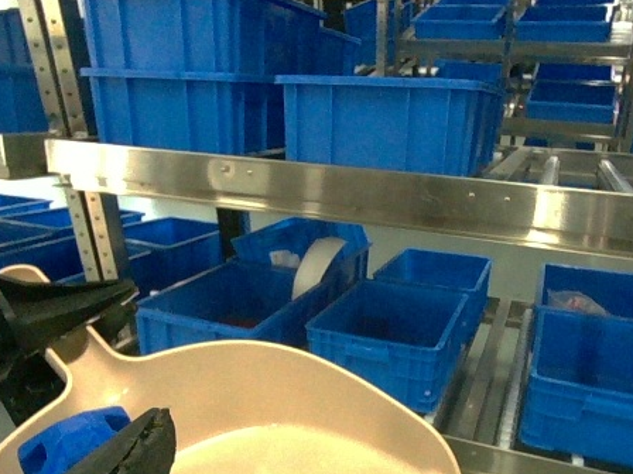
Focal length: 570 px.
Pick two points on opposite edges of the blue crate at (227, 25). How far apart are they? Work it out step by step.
Physical span ≈ 48.0 cm
Edge pixels: (85, 19), (318, 29)
Apparent span = √((318 - 85)² + (29 - 19)²) = 233 px
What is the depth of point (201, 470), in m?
0.317
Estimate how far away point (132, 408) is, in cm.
31.5
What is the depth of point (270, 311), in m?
1.707
